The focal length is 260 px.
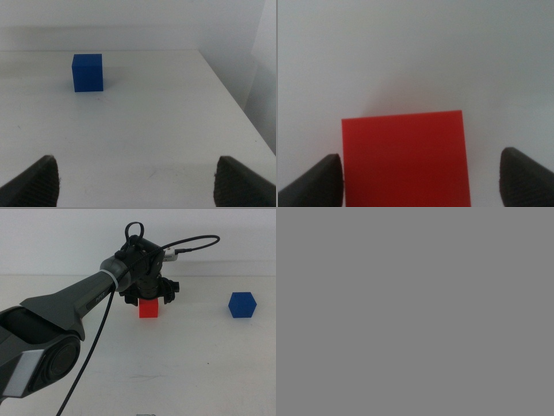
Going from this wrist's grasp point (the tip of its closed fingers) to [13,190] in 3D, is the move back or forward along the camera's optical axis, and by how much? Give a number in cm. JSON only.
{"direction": "back", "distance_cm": 3.7}

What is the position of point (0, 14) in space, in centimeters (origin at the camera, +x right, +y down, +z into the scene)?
(-31.2, -20.1, 57.3)

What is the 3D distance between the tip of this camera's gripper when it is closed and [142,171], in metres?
0.200

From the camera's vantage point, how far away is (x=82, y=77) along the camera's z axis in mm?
448

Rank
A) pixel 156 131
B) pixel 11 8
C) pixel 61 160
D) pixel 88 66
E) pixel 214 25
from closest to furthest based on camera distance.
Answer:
pixel 61 160 < pixel 156 131 < pixel 88 66 < pixel 11 8 < pixel 214 25

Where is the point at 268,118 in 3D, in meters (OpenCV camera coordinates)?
(0.311, 0.035, 0.649)

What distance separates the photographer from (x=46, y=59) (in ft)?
1.916

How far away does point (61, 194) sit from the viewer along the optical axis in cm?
27.8

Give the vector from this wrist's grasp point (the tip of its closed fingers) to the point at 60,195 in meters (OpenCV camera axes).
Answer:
(-0.083, 0.067, 0.157)

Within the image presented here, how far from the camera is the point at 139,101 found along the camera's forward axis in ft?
1.465

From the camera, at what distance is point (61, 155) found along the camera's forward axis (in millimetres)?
329

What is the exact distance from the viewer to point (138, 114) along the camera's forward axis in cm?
41.6

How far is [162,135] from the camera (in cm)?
37.1

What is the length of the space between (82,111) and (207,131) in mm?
195

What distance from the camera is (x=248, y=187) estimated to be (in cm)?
9.4

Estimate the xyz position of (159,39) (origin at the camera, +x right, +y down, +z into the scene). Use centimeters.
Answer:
(5.1, -15.8, 64.8)

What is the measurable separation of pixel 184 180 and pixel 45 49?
1.581ft

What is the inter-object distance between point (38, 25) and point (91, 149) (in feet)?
1.291

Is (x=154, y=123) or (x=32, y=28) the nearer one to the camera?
(x=154, y=123)

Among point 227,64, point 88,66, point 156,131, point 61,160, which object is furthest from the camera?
point 227,64

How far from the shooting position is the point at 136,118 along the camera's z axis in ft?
1.327

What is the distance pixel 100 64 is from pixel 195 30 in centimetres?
30.8

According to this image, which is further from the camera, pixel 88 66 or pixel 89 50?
pixel 89 50

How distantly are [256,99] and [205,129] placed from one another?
37.5 cm

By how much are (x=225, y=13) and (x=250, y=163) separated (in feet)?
1.381

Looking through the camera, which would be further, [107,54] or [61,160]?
[107,54]

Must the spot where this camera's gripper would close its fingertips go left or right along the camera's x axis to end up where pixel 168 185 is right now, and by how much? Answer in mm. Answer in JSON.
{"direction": "right", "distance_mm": 35}
